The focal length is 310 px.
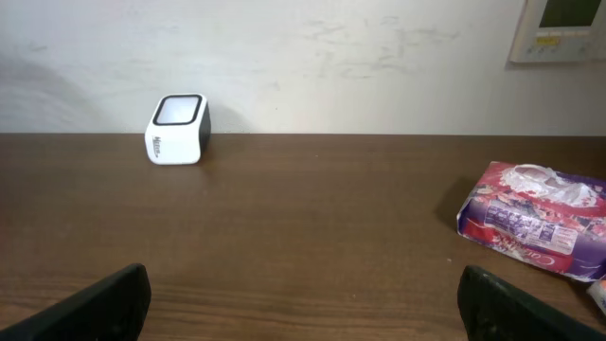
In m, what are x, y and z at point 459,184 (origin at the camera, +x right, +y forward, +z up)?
(0.236, 0.453, -0.022)

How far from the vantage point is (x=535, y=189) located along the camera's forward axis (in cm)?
32.2

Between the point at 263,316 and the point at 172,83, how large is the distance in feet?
1.652

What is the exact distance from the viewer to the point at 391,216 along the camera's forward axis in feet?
1.286

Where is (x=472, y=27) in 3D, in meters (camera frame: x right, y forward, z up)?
(0.295, 0.521, 0.242)

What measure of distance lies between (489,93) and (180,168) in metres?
0.575

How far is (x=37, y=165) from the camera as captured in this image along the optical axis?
1.765 ft

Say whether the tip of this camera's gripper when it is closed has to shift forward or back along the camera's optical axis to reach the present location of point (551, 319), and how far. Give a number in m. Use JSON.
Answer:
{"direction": "back", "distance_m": 0.032}

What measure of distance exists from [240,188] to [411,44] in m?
0.388

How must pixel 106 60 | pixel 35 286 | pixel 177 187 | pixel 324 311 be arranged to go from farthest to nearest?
pixel 106 60
pixel 177 187
pixel 35 286
pixel 324 311

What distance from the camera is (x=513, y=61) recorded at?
0.536 meters

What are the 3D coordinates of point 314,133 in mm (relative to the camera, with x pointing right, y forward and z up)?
(30, 636, 75)

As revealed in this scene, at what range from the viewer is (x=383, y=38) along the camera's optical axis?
0.542 m

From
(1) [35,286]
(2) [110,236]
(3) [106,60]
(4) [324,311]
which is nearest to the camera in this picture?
(4) [324,311]

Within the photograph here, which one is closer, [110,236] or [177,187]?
[110,236]

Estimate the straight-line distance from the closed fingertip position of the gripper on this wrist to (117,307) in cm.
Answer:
5.0

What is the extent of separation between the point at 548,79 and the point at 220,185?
0.604 m

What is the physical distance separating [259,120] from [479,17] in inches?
17.02

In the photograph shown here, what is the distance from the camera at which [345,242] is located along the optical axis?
0.352 m

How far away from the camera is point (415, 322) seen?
26.3 cm

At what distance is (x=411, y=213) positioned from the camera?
39.5 centimetres

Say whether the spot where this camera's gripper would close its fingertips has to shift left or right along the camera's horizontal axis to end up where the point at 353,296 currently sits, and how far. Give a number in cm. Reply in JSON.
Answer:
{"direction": "right", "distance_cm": 5.0}

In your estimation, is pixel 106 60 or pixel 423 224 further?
pixel 106 60

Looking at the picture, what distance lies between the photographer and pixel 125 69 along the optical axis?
0.603 metres

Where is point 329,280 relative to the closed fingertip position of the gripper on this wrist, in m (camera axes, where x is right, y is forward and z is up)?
(0.030, 0.210, -0.076)

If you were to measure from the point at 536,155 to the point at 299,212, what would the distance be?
17.08 inches

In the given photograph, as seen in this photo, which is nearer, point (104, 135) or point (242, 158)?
point (242, 158)
